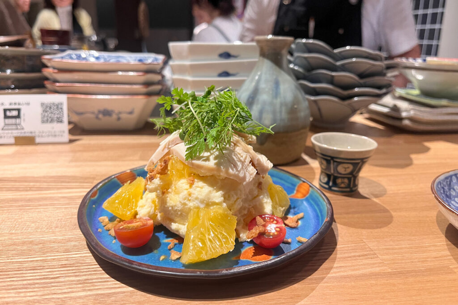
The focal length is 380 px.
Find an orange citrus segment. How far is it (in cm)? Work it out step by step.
Position in the image: (208, 234)
Edge pixels: (184, 263), (228, 209)
Span in the image = sqrt((228 - 184)^2 + (263 - 209)^2) = 70 px
Actual span: about 4.3 cm
Depth = focal length * actual span / span in the image = 380 * 4.3 / 70 = 23.3 cm
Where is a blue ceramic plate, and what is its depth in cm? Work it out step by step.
Position in the image: (222, 263)
Edge pixels: (85, 235), (328, 228)
Span in the image = sqrt((328 - 85)^2 + (235 - 228)^2) = 243 px
Actual span: about 15.9 cm
Depth = focal length * actual span / span in the image = 380 * 15.9 / 243 = 24.9 cm
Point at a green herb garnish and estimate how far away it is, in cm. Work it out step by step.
Position in the image: (206, 119)
Edge pixels: (150, 119), (272, 126)
Span in the image = sqrt((272 - 150)^2 + (126 - 119)^2) = 122 px
Actual span: about 8.8 cm
Depth = focal length * actual span / span in the image = 380 * 8.8 / 122 = 27.4 cm
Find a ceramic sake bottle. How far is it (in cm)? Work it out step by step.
Position in the image: (277, 102)
Edge pixels: (266, 36), (286, 163)
Span in the image = sqrt((286 - 266)^2 + (163 - 36)^2) = 129 px
Actual span: about 12.7 cm
Depth = focal length * actual span / span in the image = 380 * 12.7 / 129 = 37.4 cm
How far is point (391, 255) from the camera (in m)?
0.257
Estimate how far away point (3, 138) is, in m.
0.445
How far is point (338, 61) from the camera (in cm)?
47.1
